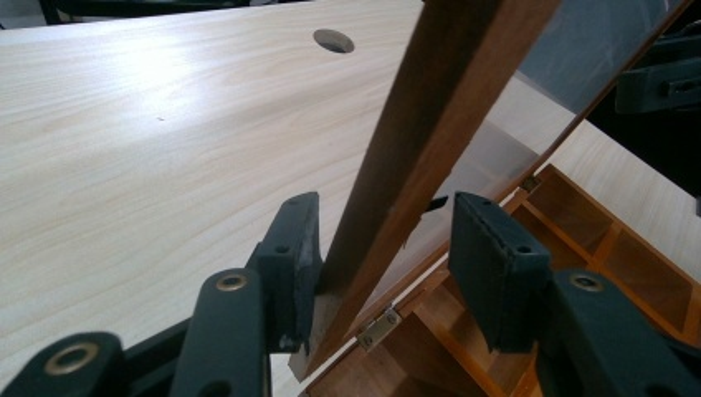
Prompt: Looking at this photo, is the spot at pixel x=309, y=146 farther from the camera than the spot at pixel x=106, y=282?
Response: yes

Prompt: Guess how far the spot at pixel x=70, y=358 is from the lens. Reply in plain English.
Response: About 5.2 centimeters.

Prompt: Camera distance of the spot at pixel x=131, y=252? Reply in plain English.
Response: Depth: 20.3 centimeters.

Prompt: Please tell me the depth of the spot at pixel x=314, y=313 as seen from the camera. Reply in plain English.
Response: I'd estimate 9.9 centimeters.

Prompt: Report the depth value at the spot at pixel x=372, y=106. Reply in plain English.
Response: Somewhere near 36.0 centimeters.

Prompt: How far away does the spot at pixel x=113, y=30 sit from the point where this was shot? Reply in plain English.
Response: Estimated at 31.3 centimeters.

